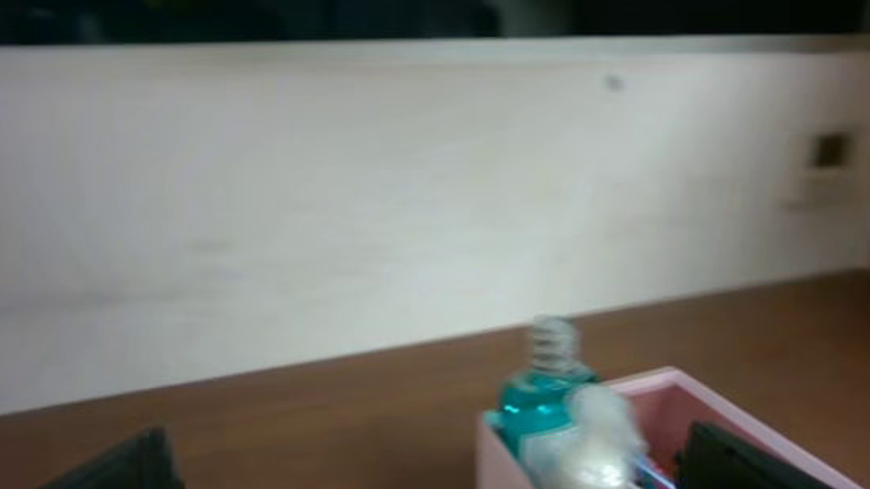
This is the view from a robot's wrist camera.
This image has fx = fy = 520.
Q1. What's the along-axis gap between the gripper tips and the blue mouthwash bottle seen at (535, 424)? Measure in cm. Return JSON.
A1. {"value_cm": 21.6}

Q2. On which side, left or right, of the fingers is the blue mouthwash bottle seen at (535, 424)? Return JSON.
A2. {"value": "right"}

